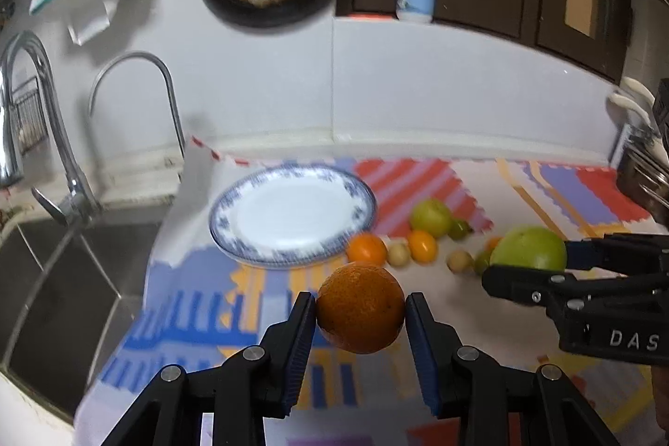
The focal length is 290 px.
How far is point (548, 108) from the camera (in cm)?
45.8
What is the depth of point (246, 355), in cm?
7.0
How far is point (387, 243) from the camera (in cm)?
33.6
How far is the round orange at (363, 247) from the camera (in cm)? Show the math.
Actual span: about 4.0 cm
Edges: (347, 245), (387, 251)
Span in pixels = sqrt((387 - 347)^2 + (251 - 245)^2) = 40 px
Distance from the camera = focal length * actual span / span in pixels = 290 * 4.0 / 40 = 29.0 cm
